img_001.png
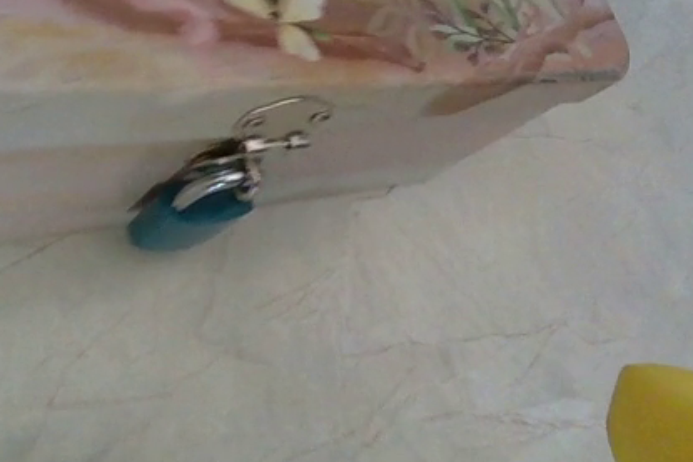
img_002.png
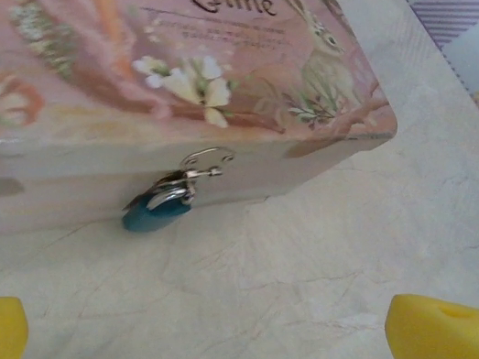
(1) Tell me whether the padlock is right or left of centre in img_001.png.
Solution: left
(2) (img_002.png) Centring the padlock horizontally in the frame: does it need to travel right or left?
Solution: right
